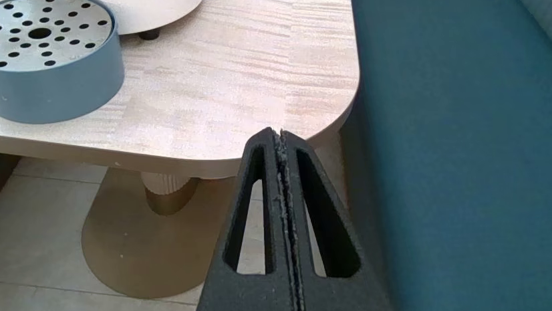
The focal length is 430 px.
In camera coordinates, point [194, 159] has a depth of 318 mm.
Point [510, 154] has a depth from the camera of 813 mm.
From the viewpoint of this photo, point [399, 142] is 807 mm away.
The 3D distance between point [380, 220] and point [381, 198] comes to 38 mm.
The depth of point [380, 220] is 732 mm.
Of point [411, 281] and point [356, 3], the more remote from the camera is point [356, 3].
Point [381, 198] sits 747 mm from the camera.
